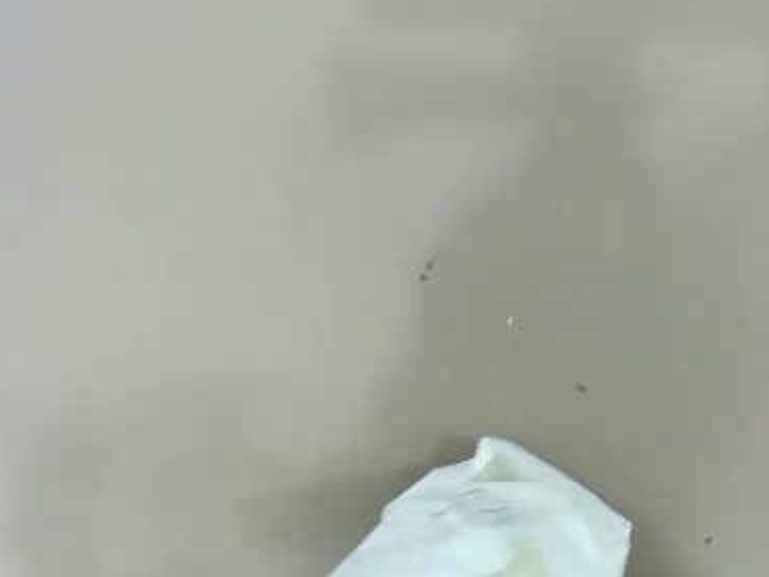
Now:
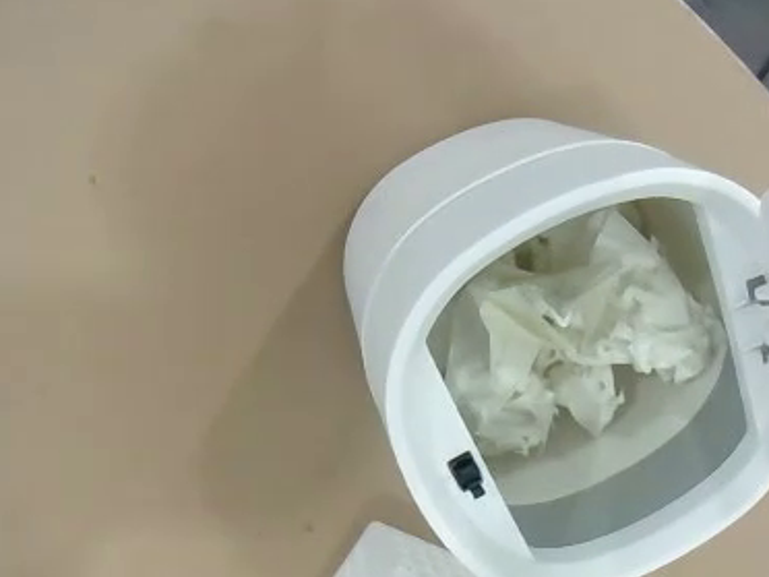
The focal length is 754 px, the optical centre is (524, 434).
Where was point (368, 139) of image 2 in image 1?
out of view
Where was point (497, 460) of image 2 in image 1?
out of view
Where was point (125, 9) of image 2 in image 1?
out of view
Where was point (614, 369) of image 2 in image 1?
out of view
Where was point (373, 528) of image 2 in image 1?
out of view
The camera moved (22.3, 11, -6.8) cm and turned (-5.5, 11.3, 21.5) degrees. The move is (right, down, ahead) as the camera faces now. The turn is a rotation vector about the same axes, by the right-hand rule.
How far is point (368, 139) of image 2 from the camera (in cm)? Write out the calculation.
Same point in image 1: out of view, so can't triangulate
Estimated depth ~ 28.3 cm
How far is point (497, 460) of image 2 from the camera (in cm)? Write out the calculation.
Same point in image 1: out of view, so can't triangulate
Estimated depth ~ 31.2 cm
